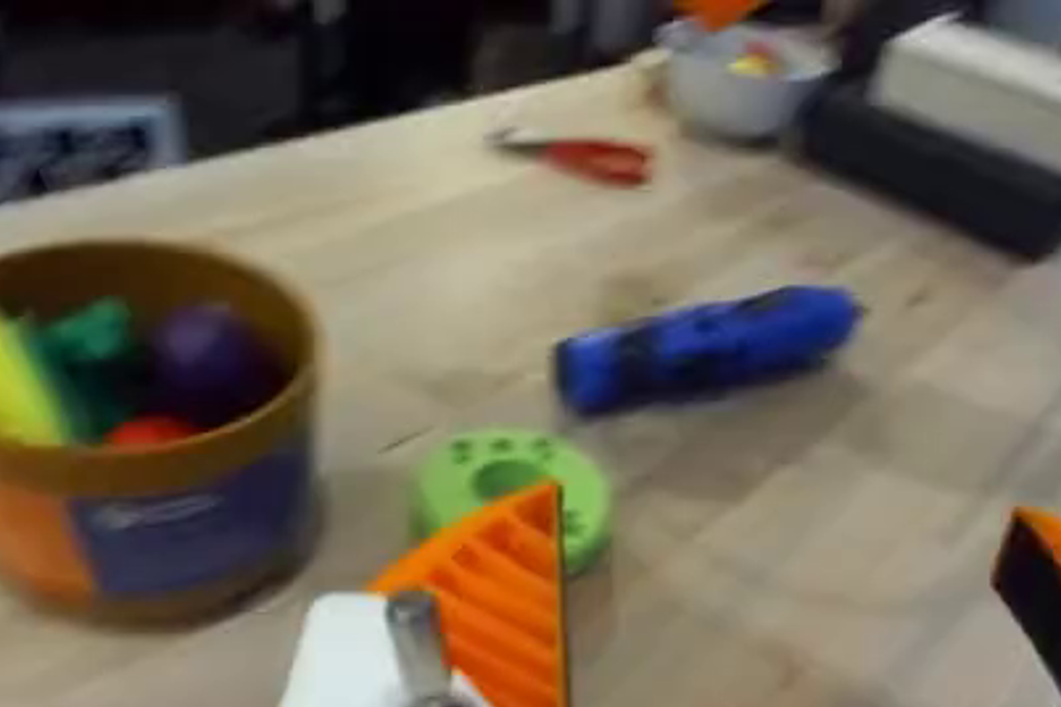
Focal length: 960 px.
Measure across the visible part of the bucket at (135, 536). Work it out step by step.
Real size: about 15.1 cm
Opposite edges: (106, 244), (106, 618)
Size in pixels = 618 - 244 = 374 px
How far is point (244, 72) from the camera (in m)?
3.23
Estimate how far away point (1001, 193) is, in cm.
74.4
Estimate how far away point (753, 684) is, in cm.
39.1
